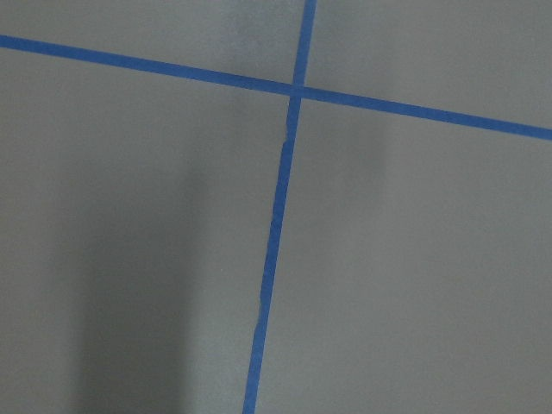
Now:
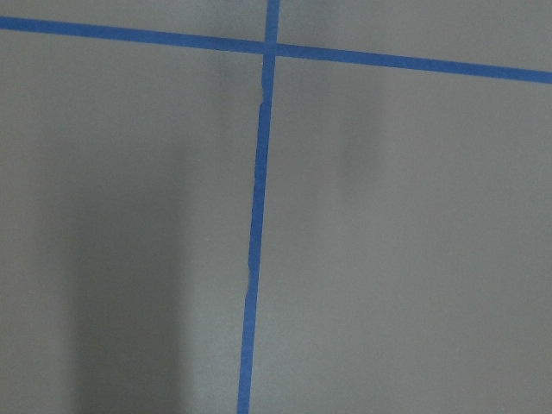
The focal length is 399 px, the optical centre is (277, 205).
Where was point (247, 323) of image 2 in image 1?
[254, 355]
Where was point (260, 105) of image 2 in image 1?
[282, 143]
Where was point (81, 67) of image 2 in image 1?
[115, 95]
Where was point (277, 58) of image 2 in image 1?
[303, 100]
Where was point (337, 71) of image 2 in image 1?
[359, 116]
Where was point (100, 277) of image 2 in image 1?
[113, 300]
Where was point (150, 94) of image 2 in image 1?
[178, 125]
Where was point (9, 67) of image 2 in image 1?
[45, 90]
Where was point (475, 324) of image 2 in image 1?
[478, 372]
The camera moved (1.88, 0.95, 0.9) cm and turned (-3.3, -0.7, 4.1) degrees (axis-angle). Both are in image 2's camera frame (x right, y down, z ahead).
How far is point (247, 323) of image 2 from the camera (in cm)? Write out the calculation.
In image 1: (254, 355)
Lens distortion: small
Corrected for the turn = (254, 355) rotated by (3.3, 0.7, -4.1) degrees = (269, 330)
Disparity in x = 269 - 247 = 22 px
Pixels from centre = 269 - 277 = -8 px
Depth = (focal length × move right - pixels from centre × move ahead) / disparity = (399 × 1.88 - (-8) × 0.9) / 22 = (750.12 - (-7.2)) / 22 = 757.32 / 22 = 34.4 cm
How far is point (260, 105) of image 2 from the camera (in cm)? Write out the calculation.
In image 1: (282, 143)
Lens distortion: small
Corrected for the turn = (282, 143) rotated by (3.3, 0.7, -4.1) degrees = (282, 119)
Disparity in x = 282 - 260 = 22 px
Pixels from centre = 282 - 277 = 5 px
Depth = (focal length × move right - pixels from centre × move ahead) / disparity = (399 × 1.88 - 5 × 0.9) / 22 = (750.12 - 4.5) / 22 = 745.62 / 22 = 33.9 cm
